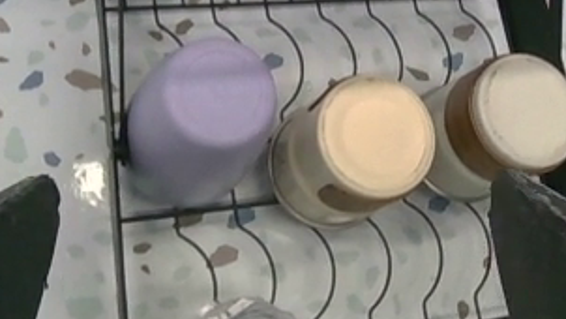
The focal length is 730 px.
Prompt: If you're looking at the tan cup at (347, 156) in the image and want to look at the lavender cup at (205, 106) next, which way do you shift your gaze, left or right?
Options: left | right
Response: left

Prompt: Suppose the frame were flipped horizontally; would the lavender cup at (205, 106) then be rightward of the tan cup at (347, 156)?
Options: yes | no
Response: yes

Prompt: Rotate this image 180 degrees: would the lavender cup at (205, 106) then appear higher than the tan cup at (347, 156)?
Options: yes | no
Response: no

